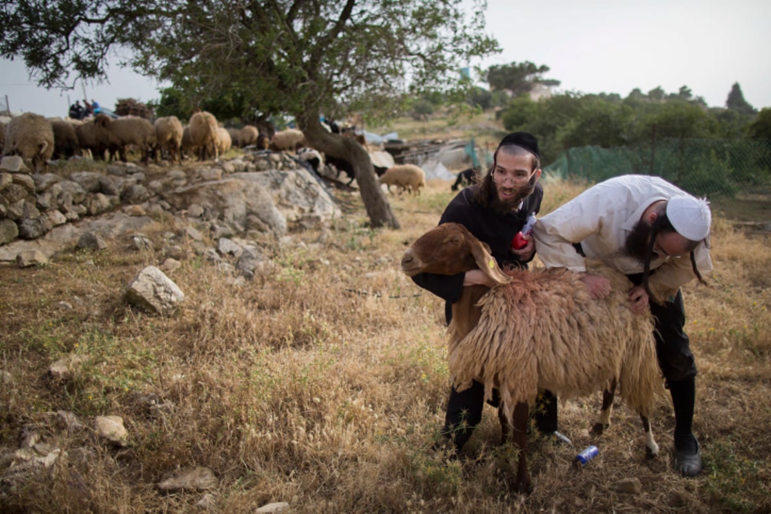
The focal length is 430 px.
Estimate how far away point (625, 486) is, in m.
2.76
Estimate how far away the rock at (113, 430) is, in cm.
301.6
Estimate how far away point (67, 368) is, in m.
3.64
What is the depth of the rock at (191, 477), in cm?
275.4
